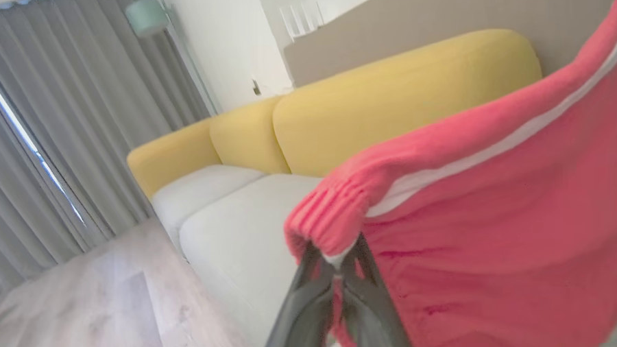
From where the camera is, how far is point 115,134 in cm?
324.7

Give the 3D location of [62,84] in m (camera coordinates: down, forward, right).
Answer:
(-0.756, 3.045, -2.086)

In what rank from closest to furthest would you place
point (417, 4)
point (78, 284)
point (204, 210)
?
point (417, 4) < point (204, 210) < point (78, 284)

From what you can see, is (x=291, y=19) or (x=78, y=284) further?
(x=78, y=284)

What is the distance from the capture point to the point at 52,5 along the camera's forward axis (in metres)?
3.007

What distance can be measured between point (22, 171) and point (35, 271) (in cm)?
87.8

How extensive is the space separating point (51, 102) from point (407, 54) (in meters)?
3.204

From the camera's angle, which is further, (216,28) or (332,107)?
(216,28)

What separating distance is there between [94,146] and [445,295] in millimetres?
3628

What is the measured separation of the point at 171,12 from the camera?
3.147 meters

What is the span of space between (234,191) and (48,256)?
8.322 feet

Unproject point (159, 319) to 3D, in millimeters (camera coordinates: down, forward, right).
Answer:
(650, 1468, -662)

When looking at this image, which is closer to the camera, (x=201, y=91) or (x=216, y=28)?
(x=216, y=28)

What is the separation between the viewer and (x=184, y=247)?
1.396 meters

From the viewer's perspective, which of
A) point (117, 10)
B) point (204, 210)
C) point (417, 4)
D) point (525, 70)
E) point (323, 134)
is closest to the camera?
point (525, 70)

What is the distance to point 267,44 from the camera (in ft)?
6.536

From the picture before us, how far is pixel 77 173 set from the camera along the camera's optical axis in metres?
3.108

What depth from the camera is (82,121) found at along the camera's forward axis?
10.230 ft

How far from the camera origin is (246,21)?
2.074 metres

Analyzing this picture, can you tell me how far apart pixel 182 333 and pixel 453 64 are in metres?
1.330

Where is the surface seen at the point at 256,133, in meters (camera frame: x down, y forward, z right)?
(-0.211, 1.855, -0.273)

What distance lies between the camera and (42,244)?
9.857 feet

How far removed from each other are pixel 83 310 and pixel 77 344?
0.396 m
